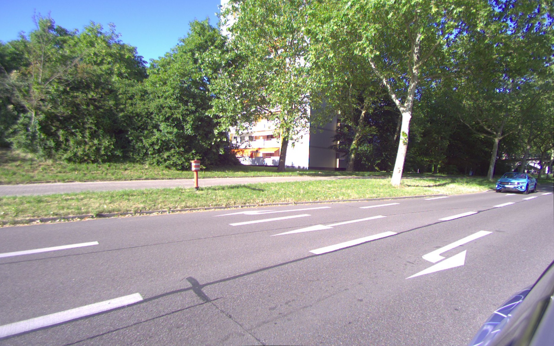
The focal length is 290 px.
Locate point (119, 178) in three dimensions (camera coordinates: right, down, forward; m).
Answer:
(-7.96, 0.45, 14.86)

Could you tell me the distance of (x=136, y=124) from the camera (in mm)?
18177

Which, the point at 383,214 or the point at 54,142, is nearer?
the point at 383,214

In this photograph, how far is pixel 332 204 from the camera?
1194cm

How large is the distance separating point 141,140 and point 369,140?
97.7 ft

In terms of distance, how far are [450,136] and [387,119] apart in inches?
340

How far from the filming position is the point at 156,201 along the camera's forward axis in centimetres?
963

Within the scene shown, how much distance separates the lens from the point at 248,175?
1955 centimetres

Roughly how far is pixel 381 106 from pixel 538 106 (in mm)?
15344

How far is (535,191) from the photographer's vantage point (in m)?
20.8

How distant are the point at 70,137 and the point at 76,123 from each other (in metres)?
0.85

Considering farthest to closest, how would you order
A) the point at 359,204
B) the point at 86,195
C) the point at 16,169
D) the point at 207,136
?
1. the point at 207,136
2. the point at 16,169
3. the point at 359,204
4. the point at 86,195

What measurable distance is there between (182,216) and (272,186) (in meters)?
6.15

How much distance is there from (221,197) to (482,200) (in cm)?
1305

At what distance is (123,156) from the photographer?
17.9 metres

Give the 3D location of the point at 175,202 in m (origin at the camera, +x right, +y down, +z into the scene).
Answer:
(-3.34, 1.08, 9.76)

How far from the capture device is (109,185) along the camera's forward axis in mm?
12637

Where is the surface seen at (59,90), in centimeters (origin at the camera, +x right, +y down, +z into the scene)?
(-1105, -393, 1477)

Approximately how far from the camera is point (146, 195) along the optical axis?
10171 mm

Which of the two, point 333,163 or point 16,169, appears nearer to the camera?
point 16,169

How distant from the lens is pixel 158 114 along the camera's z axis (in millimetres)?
18528

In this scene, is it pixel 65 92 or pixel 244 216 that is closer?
pixel 244 216

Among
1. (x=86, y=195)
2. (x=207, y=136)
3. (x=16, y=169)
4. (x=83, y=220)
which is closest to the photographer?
(x=83, y=220)
